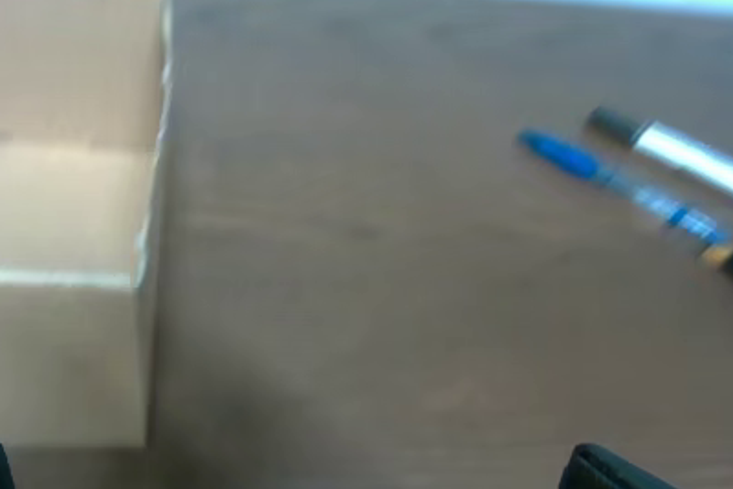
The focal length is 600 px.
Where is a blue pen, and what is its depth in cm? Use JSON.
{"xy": [563, 154], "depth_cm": 39.9}
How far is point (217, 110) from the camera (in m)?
0.39
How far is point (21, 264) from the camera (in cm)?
28.1
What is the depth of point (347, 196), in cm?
34.9
